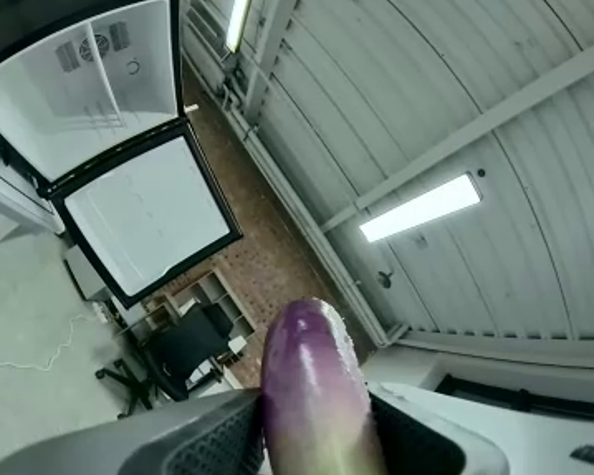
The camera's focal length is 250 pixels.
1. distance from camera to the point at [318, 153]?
Roughly 2.89 m.
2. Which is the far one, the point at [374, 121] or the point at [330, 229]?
The point at [330, 229].
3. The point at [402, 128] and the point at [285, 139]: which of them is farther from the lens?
The point at [285, 139].
